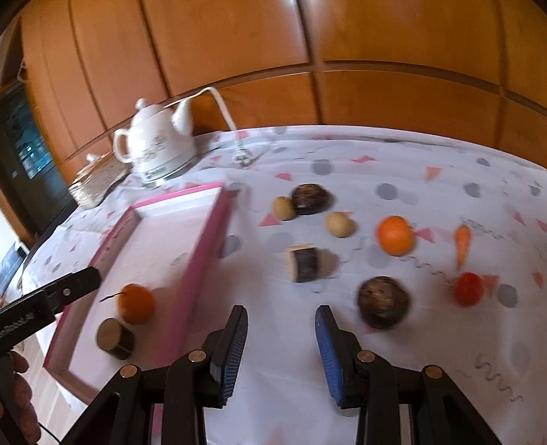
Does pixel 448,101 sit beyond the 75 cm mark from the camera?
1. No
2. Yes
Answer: 1
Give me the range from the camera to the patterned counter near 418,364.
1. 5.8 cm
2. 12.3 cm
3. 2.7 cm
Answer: 2
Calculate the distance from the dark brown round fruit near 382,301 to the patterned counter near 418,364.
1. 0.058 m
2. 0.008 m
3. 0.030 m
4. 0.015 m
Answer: 1
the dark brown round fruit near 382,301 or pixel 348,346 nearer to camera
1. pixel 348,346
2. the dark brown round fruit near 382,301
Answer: 1
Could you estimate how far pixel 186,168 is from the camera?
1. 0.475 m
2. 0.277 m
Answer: 1
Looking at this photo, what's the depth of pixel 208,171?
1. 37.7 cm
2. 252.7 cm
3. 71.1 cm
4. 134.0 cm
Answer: 1
